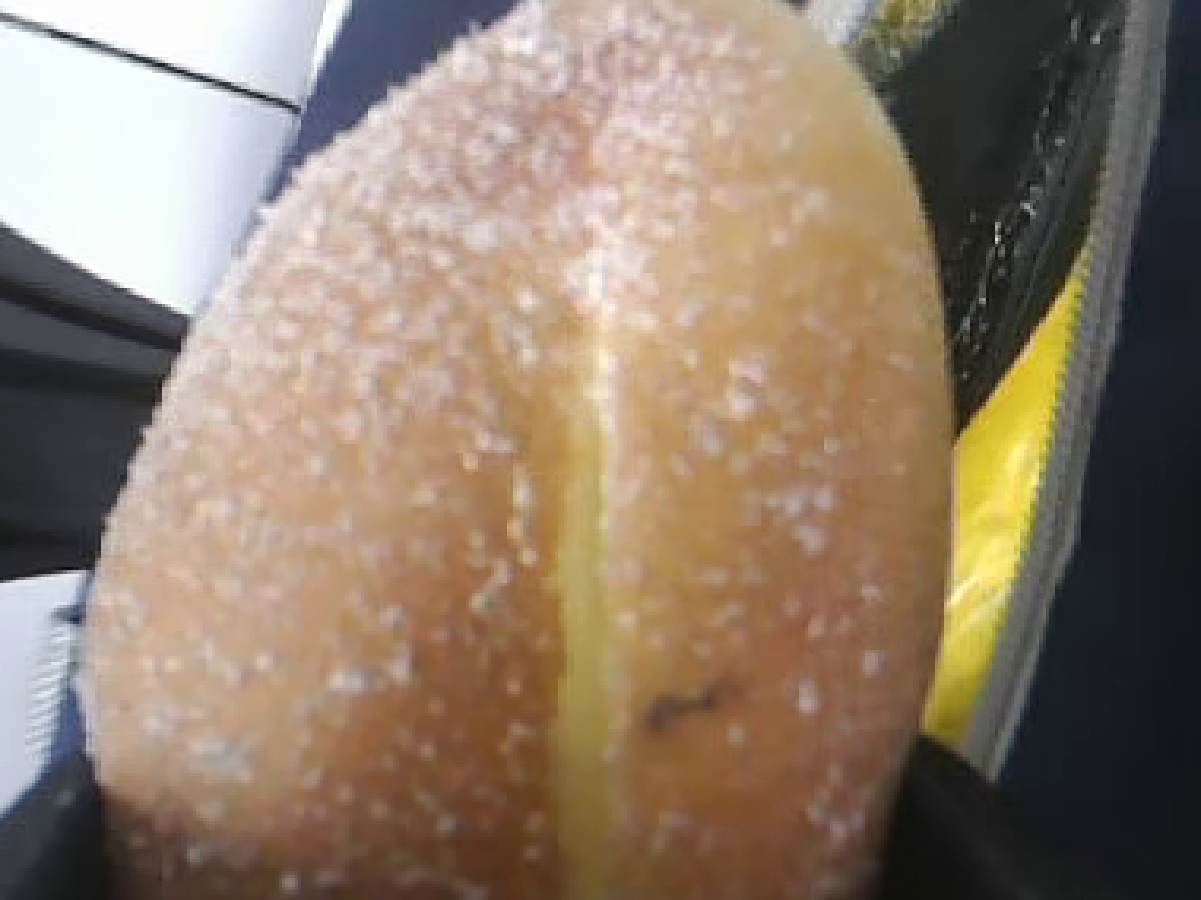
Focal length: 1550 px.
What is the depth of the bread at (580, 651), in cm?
10.8
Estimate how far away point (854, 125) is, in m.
0.112
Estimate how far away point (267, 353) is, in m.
0.107
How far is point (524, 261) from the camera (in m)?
0.105
